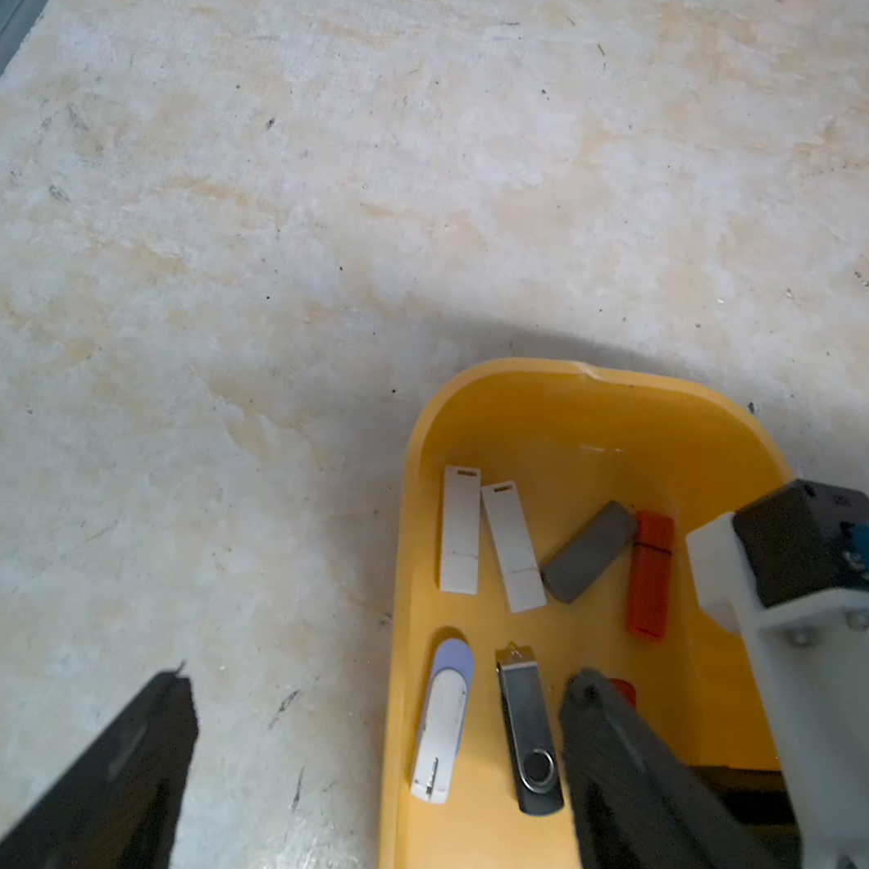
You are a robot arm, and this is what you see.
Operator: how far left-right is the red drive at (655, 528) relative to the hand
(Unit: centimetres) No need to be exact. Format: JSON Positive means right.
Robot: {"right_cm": 13}
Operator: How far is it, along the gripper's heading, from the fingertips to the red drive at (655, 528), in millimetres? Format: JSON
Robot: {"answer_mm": 150}
